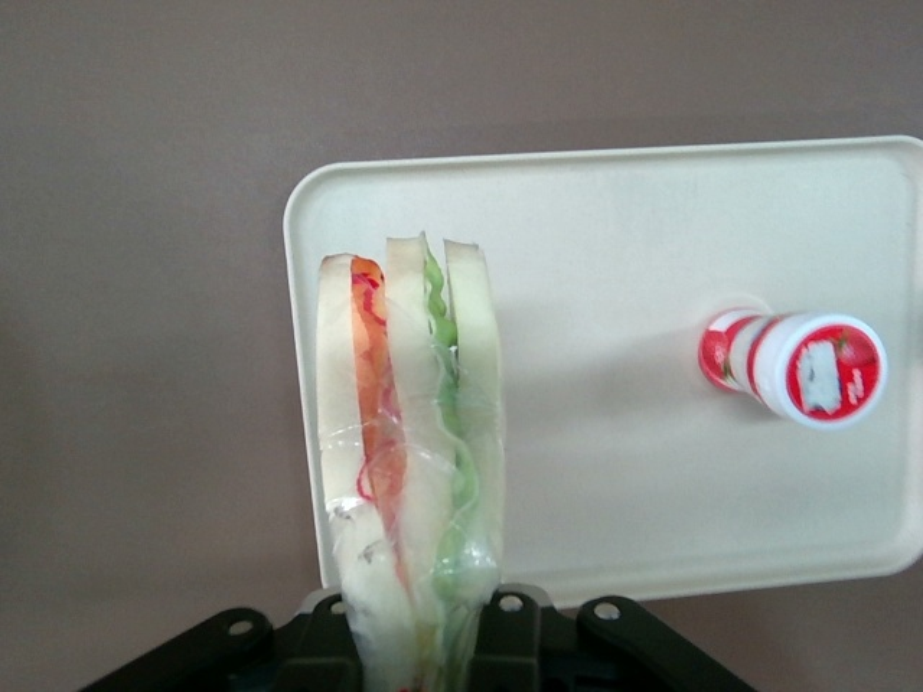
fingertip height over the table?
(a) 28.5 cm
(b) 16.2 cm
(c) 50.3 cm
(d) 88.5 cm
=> (b)
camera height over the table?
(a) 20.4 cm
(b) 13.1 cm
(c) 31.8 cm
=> (c)
